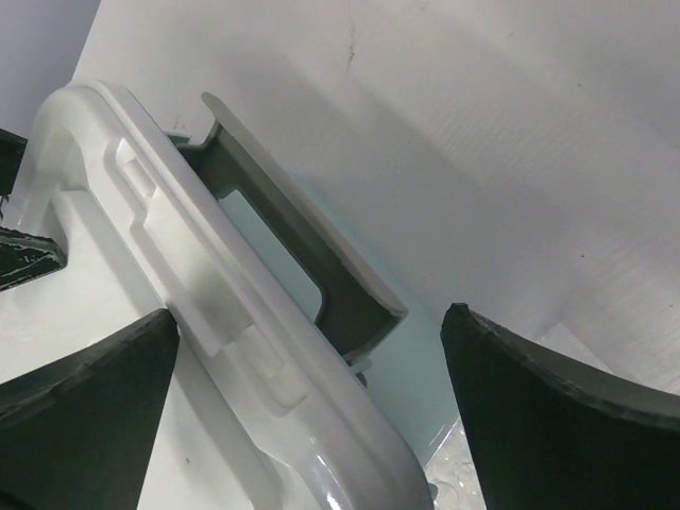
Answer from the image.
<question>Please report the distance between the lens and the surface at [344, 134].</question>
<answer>Roughly 27.9 cm.</answer>
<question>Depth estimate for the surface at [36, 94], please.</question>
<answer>Roughly 48.1 cm.</answer>
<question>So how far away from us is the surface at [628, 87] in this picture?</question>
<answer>Roughly 20.3 cm.</answer>
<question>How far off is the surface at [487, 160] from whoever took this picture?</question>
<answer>Roughly 23.6 cm.</answer>
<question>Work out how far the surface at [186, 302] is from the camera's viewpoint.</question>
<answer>Roughly 13.9 cm.</answer>
